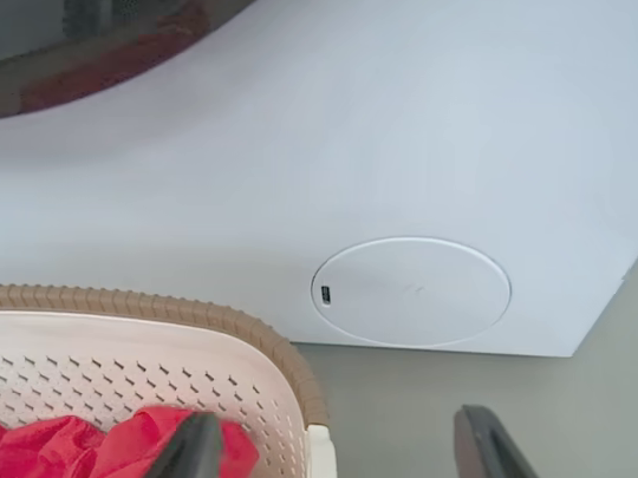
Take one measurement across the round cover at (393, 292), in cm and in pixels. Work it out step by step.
Real size: about 10.1 cm
Edges: (311, 292), (510, 292)
Size in pixels = 510 - 311 = 199 px
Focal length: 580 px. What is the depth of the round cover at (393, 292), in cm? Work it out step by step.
Depth = focal length * real size / size in pixels = 580 * 10.1 / 199 = 29.4 cm
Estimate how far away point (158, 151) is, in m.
0.23
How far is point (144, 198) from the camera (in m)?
0.26
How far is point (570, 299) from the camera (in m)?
0.29
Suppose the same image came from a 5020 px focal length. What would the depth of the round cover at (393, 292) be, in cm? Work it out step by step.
Depth = focal length * real size / size in pixels = 5020 * 10.1 / 199 = 254.8 cm
